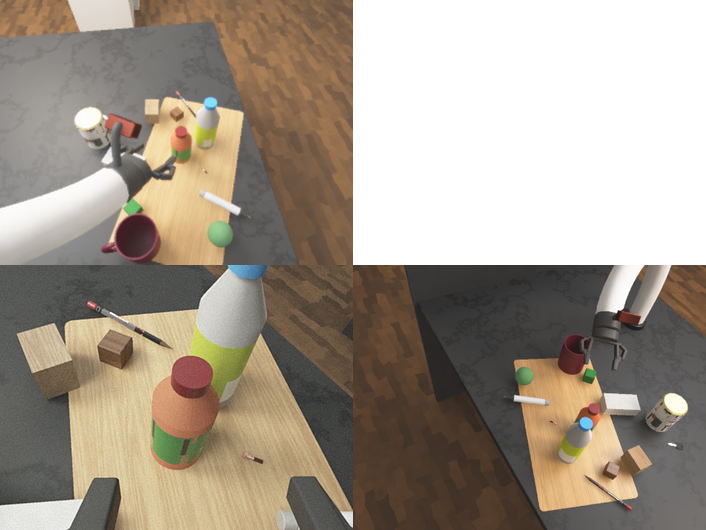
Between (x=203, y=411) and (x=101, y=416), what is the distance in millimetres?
147

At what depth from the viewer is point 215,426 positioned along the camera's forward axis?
339mm

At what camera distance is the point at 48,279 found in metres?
0.452

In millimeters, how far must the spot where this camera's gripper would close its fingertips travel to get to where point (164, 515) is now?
178

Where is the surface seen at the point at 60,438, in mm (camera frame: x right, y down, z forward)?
(-122, 43, 316)

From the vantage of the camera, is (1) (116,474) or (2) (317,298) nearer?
(1) (116,474)

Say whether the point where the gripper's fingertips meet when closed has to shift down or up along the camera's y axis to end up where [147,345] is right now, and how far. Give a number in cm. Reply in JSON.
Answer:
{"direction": "up", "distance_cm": 10.5}

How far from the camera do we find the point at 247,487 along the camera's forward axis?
11.97 inches

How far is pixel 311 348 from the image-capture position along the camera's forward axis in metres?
1.376

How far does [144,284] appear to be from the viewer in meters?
0.465

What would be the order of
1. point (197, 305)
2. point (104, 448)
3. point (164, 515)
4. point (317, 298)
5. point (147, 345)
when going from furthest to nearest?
point (317, 298) > point (197, 305) > point (147, 345) > point (104, 448) > point (164, 515)

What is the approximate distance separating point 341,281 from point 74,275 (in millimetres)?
1716

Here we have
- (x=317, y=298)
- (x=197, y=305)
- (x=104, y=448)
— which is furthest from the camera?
(x=317, y=298)

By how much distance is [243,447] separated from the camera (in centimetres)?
32.8

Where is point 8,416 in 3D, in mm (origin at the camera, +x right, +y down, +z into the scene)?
(-181, 21, 324)

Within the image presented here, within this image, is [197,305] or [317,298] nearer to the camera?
[197,305]

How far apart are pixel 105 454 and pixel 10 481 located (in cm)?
9.1

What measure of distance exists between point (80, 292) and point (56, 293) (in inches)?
1.32

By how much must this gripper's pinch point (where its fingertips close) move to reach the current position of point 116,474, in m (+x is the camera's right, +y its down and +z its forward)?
(-0.071, 0.040, 0.178)

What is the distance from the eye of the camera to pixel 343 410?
371mm

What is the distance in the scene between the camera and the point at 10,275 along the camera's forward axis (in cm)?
44.8

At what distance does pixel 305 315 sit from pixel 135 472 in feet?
4.810

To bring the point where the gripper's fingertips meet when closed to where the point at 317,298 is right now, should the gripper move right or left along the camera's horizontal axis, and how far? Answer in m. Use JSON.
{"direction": "right", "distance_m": 0.736}

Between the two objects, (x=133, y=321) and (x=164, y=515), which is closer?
(x=164, y=515)

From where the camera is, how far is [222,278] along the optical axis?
238 millimetres

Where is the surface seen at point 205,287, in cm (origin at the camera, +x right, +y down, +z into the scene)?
(4.6, -17.5, 47.7)

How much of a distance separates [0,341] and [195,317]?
259 millimetres
